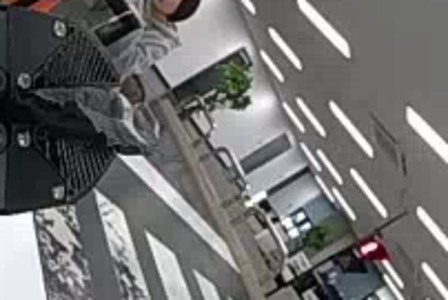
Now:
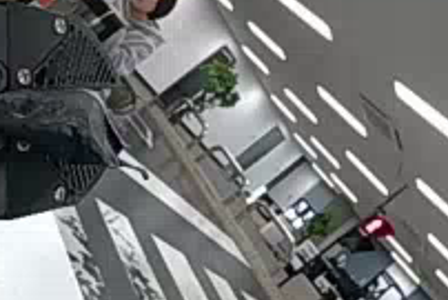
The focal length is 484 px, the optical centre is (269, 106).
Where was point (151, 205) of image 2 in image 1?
[149, 201]
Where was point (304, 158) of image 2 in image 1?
[308, 169]
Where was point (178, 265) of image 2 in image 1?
[167, 265]
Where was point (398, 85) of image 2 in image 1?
[410, 112]
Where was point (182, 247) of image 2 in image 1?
[174, 247]
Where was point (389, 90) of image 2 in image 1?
[400, 115]
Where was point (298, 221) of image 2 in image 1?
[294, 230]
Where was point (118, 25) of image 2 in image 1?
[135, 25]
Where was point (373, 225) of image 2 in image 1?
[368, 247]
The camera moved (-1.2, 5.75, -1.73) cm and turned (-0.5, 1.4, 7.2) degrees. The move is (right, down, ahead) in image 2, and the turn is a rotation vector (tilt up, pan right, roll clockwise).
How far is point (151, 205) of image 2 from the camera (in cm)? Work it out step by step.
Same point in image 1: (149, 201)
Lens distortion: small
Corrected for the turn = (149, 201) rotated by (0.5, -1.4, -7.2) degrees = (149, 212)
Shift in y = 212 - 205 = 7 px, too small to triangulate
Depth ≈ 455.2 cm
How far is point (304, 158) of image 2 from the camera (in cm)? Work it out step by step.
Same point in image 1: (308, 169)
Lens distortion: small
Corrected for the turn = (308, 169) rotated by (0.5, -1.4, -7.2) degrees = (303, 160)
Shift in y = 160 - 158 = 2 px, too small to triangulate
Depth ≈ 845.5 cm
